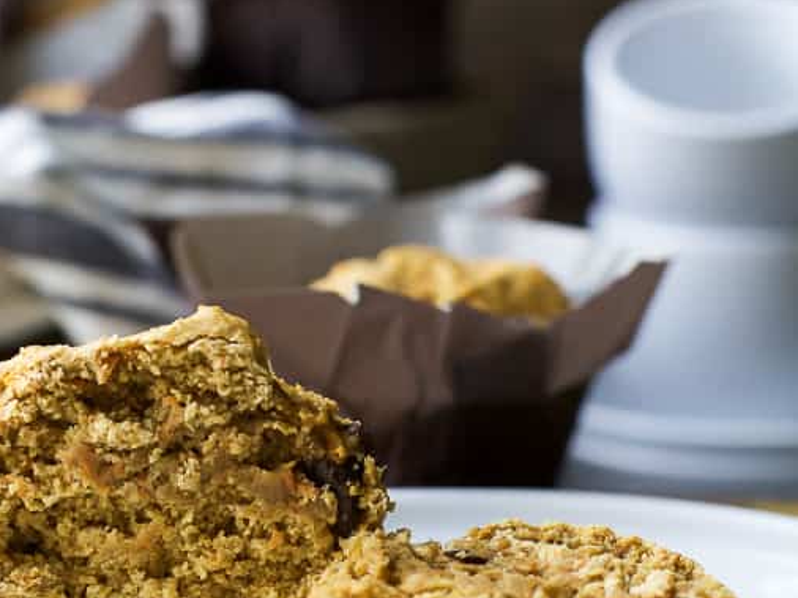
Using depth, how far is the brown parchment muffin wrapper at pixel <423, 346> from the point at <114, 183>? Roughly is fine. Don't use digits. One hundred fifty-nine millimetres.
Say whether the brown parchment muffin wrapper at pixel <423, 346> is located less than 200 millimetres from the camera that shot this. No.
Please tell me the depth of the point at <730, 155> as seen from the camera. Roughly is fine. Don't use digits. Five hundred seventy-nine millimetres.
Now find how far the point at <686, 37> is from the point at <730, 155>. Roughly is fine. Don't use digits. Sixty-seven millimetres.
Checking: how far is the point at <114, 183> from my camera right now? Roughly is fine. Don't use digits. Six hundred thirty millimetres.
What's the depth to the point at <686, 37>? Roughly is fine. Don't use digits. Six hundred thirty-six millimetres.
Find the depth of the point at <710, 35>. Roughly is fine. Don't use digits. Six hundred thirty-seven millimetres.
